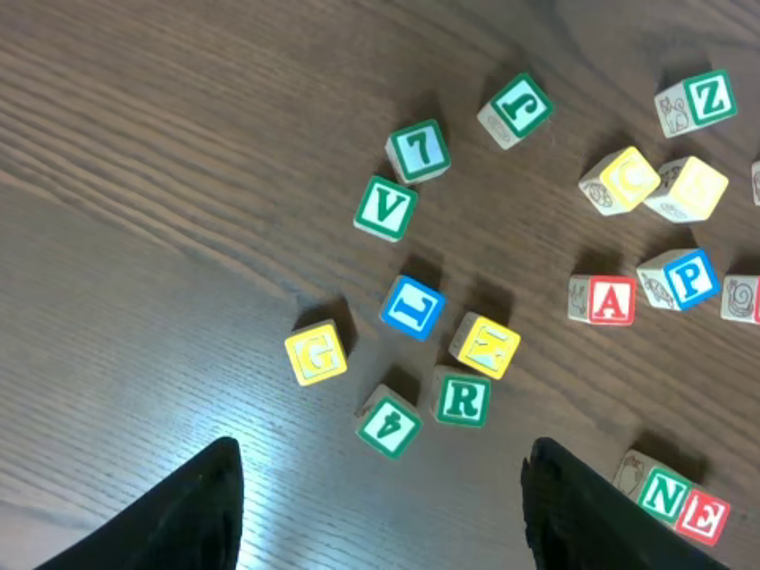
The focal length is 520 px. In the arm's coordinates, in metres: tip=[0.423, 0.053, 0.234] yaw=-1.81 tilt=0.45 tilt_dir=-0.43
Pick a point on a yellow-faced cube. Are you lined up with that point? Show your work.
Yellow-faced cube: at (314, 347)
Where the gripper would land: (343, 333)
Gap right in the picture ≈ -0.018 m
Gap up in the picture ≈ -0.005 m
Picture right, in the arm's axes = (cos(yaw), sin(yaw)) = (cos(-1.81), sin(-1.81)) = (-0.237, -0.972)
Picture up, in the arm's axes = (-sin(yaw), cos(yaw)) = (0.972, -0.237)
Move = gap right * picture right + gap up * picture up = -0.018 * (-0.237, -0.972) + (-0.005) * (0.972, -0.237) = (-0.001, 0.019) m
Target = tip + move = (0.423, 0.053) + (-0.001, 0.019) = (0.422, 0.072) m
Distance to move = sqrt((-0.001)^2 + 0.019^2) = 0.019 m
Lined up (within 0.02 m)? 0.019 < 0.02, so yes
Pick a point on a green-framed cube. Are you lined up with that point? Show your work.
Green-framed cube: at (387, 206)
Where the gripper would land: (343, 333)
Gap right in the picture ≈ 0.024 m
Gap up in the picture ≈ 0.078 m
Picture right, in the arm's axes = (cos(yaw), sin(yaw)) = (cos(-1.81), sin(-1.81)) = (-0.237, -0.972)
Picture up, in the arm's axes = (-sin(yaw), cos(yaw)) = (0.972, -0.237)
Move = gap right * picture right + gap up * picture up = 0.024 * (-0.237, -0.972) + 0.078 * (0.972, -0.237) = (0.070, -0.042) m
Target = tip + move = (0.423, 0.053) + (0.070, -0.042) = (0.493, 0.011) m
Distance to move = sqrt(0.070^2 + (-0.042)^2) = 0.082 m
Lined up (within 0.02 m)? 0.082 >= 0.02, so no
